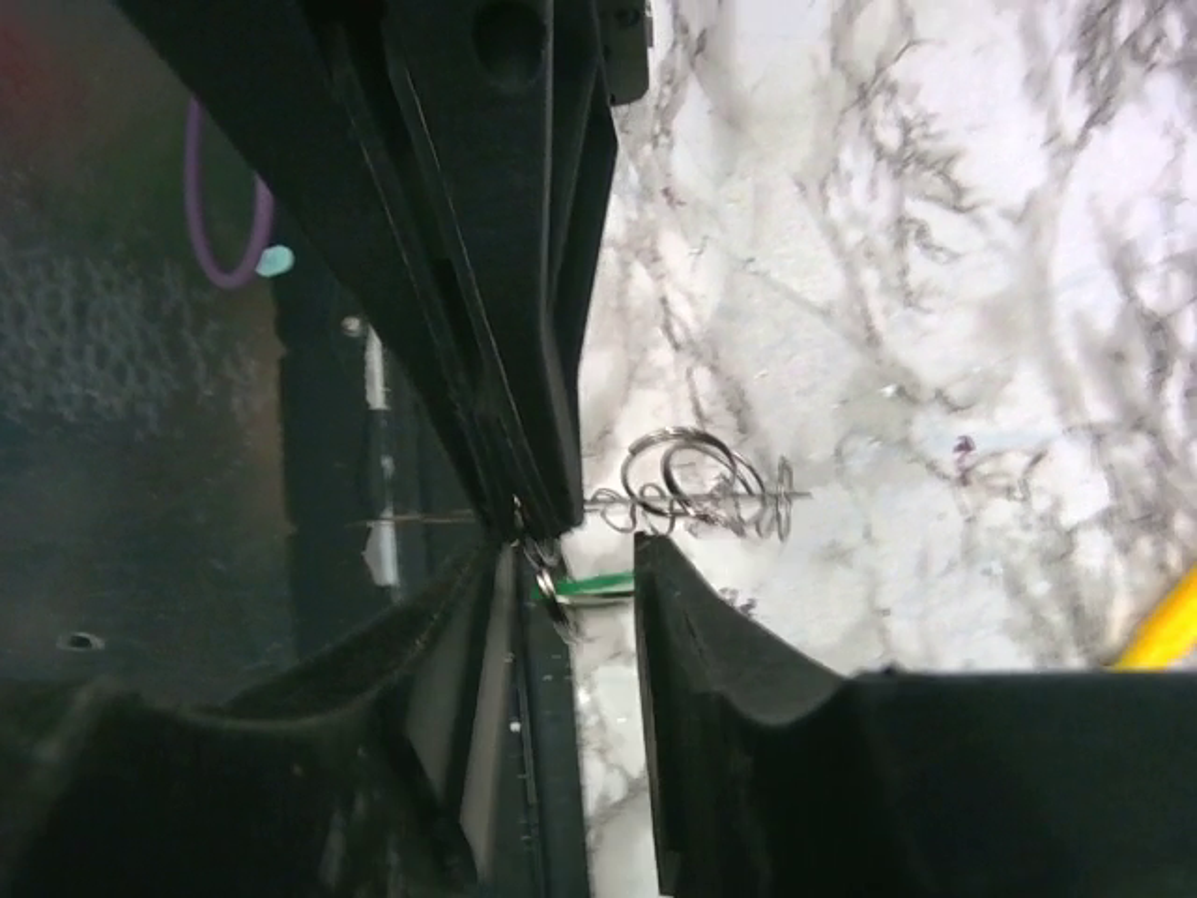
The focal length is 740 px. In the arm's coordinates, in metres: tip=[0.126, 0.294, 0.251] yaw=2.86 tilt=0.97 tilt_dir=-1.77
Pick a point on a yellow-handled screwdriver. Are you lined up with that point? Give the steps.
Yellow-handled screwdriver: pixel (1166, 637)
Where the gripper would land, going straight down: (652, 532)
Offset right in the image ≈ 0.238 m
Offset up in the image ≈ -0.051 m
Image right, in the arm's axes = (cos(yaw), sin(yaw)) = (cos(2.86), sin(2.86)) = (-0.961, 0.278)
Image up, in the arm's axes = (-sin(yaw), cos(yaw)) = (-0.278, -0.961)
Move = offset right × image right + offset up × image up = 0.238 × (-0.961, 0.278) + (-0.051) × (-0.278, -0.961) = (-0.215, 0.115) m
Target = tip + move = (0.126, 0.294) + (-0.215, 0.115) = (-0.089, 0.409) m
Distance to move = √((-0.215)² + 0.115²) = 0.244 m
Lined up (within 0.02 m)? 0.244 ≥ 0.02, so no
